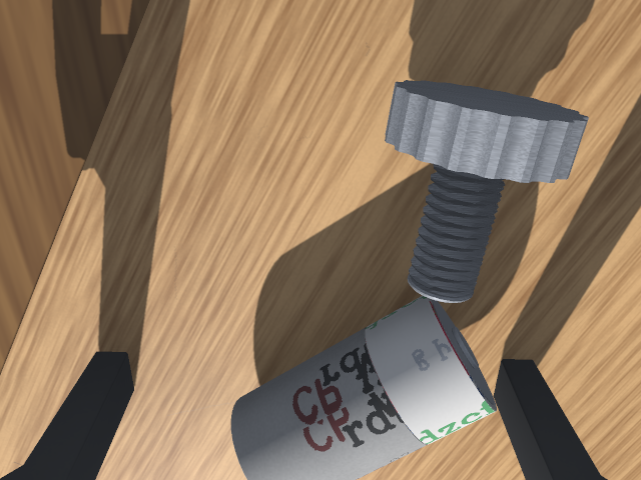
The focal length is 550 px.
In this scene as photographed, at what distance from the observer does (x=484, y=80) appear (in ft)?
0.421

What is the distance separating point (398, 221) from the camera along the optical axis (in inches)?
5.60

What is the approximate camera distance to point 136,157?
13.5 cm

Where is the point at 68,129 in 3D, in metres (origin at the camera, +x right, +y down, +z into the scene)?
(-0.061, -0.027, 0.133)

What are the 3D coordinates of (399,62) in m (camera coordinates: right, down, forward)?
(0.018, -0.041, 0.126)

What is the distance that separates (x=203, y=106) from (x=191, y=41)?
0.015m

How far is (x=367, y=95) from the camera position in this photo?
0.424 feet

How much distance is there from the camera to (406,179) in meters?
0.138

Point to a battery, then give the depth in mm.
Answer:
(363, 400), 129 mm

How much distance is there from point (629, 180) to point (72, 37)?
13.9 cm

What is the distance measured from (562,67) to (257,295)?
0.095 m

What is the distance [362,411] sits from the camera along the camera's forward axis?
0.129 metres

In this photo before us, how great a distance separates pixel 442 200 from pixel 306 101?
0.040m

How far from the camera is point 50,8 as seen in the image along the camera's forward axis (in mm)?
122

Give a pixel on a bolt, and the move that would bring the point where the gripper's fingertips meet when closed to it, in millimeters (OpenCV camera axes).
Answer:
[480, 148], offset (30, -56, -62)

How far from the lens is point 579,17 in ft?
0.403
